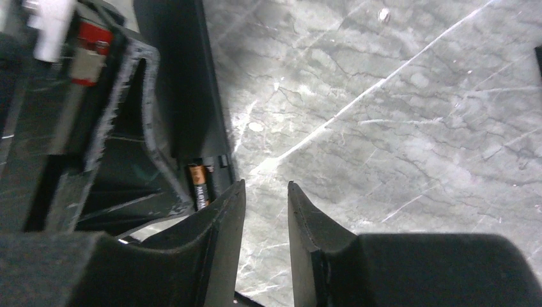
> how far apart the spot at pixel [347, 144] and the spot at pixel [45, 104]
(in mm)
Approximately 145 mm
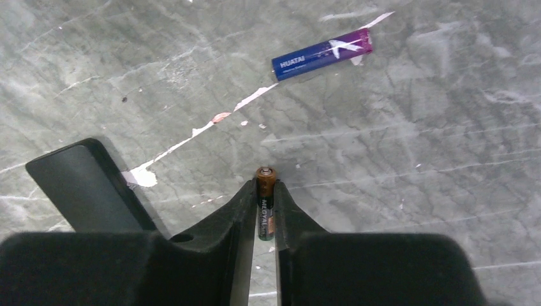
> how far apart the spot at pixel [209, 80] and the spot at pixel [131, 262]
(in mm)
Approximately 111 mm
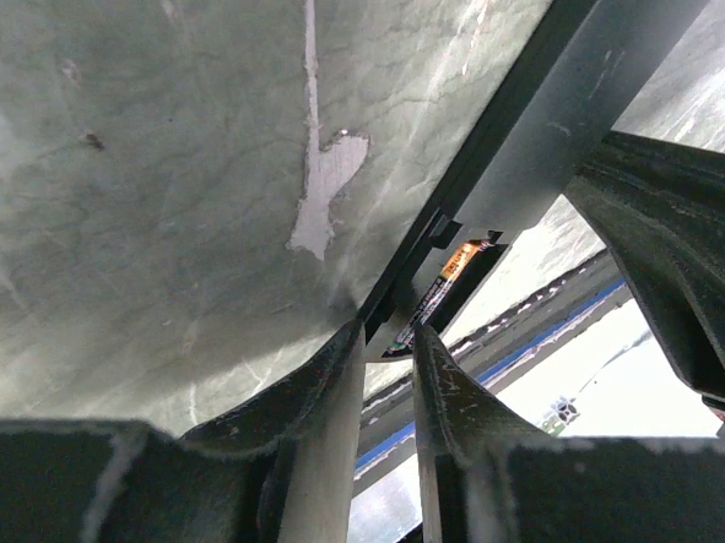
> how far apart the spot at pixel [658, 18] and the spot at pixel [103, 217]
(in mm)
Approximately 120 mm
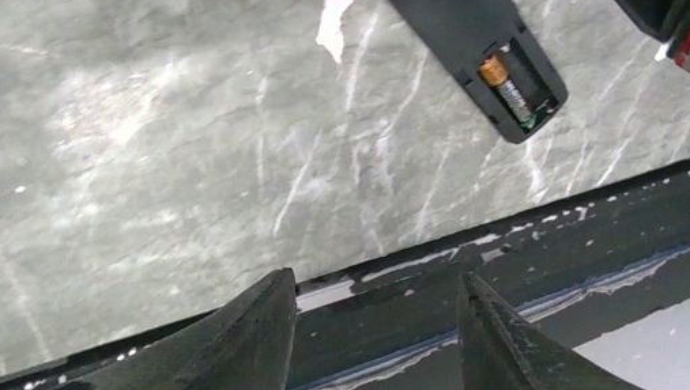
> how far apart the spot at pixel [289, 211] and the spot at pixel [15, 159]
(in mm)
Approximately 104 mm
